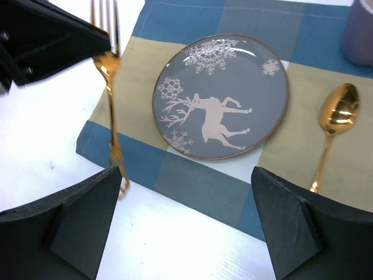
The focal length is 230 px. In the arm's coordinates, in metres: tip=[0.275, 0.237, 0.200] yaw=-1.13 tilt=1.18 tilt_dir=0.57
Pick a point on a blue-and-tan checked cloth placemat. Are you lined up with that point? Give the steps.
Blue-and-tan checked cloth placemat: pixel (186, 17)
Spot straight below the gripper: (229, 192)
Gap right in the picture ~ -0.059 m
Gap up in the picture ~ 0.327 m
Picture right, in the arm's axes = (cos(yaw), sin(yaw)) = (cos(-1.13), sin(-1.13)) = (0.427, -0.904)
Picture up, in the arm's axes = (-sin(yaw), cos(yaw)) = (0.904, 0.427)
Move = gap right * picture right + gap up * picture up = -0.059 * (0.427, -0.904) + 0.327 * (0.904, 0.427) = (0.270, 0.193) m
Target = tip + move = (0.275, 0.237) + (0.270, 0.193) = (0.545, 0.430) m
Length of the move = sqrt(0.270**2 + 0.193**2) = 0.332 m
Lined up (within 0.02 m)? 0.332 >= 0.02, so no
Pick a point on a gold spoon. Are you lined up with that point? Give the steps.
Gold spoon: pixel (338, 114)
Spot straight below the gripper: (229, 192)
Gap right in the picture ~ 0.148 m
Gap up in the picture ~ 0.092 m
Picture right, in the arm's axes = (cos(yaw), sin(yaw)) = (cos(-1.13), sin(-1.13)) = (0.427, -0.904)
Picture up, in the arm's axes = (-sin(yaw), cos(yaw)) = (0.904, 0.427)
Move = gap right * picture right + gap up * picture up = 0.148 * (0.427, -0.904) + 0.092 * (0.904, 0.427) = (0.146, -0.095) m
Target = tip + move = (0.275, 0.237) + (0.146, -0.095) = (0.421, 0.142) m
Length of the move = sqrt(0.146**2 + (-0.095)**2) = 0.174 m
Lined up (within 0.02 m)? 0.174 >= 0.02, so no
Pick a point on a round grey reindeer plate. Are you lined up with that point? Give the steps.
Round grey reindeer plate: pixel (233, 70)
Spot straight below the gripper: (229, 192)
Gap right in the picture ~ 0.020 m
Gap up in the picture ~ 0.190 m
Picture right, in the arm's axes = (cos(yaw), sin(yaw)) = (cos(-1.13), sin(-1.13)) = (0.427, -0.904)
Picture up, in the arm's axes = (-sin(yaw), cos(yaw)) = (0.904, 0.427)
Move = gap right * picture right + gap up * picture up = 0.020 * (0.427, -0.904) + 0.190 * (0.904, 0.427) = (0.180, 0.063) m
Target = tip + move = (0.275, 0.237) + (0.180, 0.063) = (0.455, 0.300) m
Length of the move = sqrt(0.180**2 + 0.063**2) = 0.191 m
Lined up (within 0.02 m)? 0.191 >= 0.02, so no
